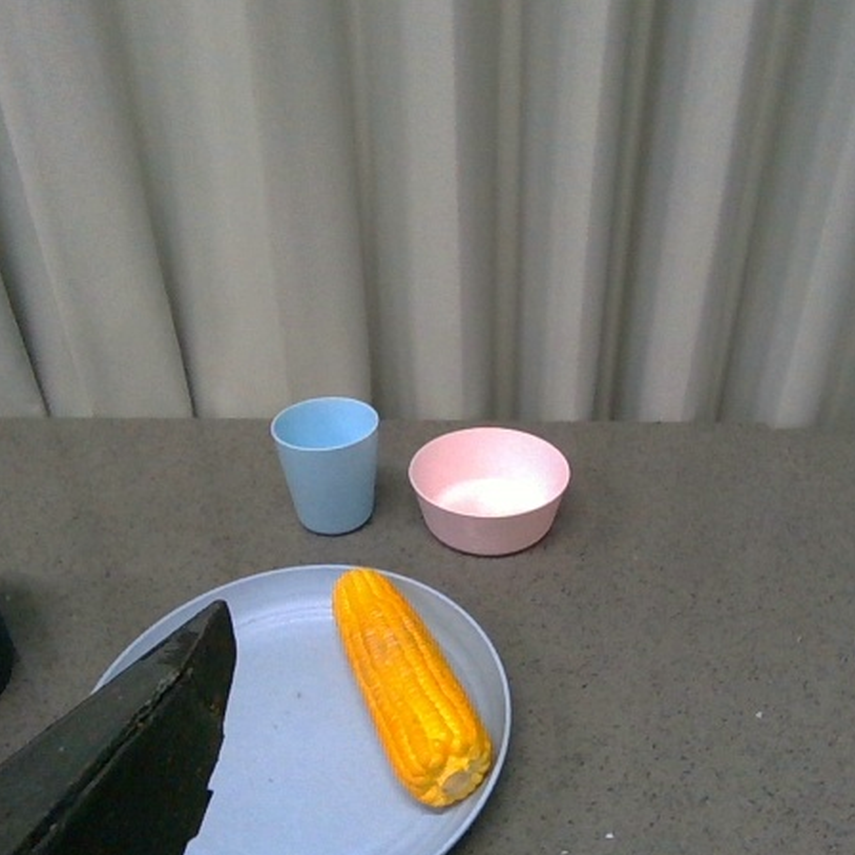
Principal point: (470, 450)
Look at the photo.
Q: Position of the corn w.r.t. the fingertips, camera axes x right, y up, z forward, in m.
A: (-0.025, -0.113, 0.259)
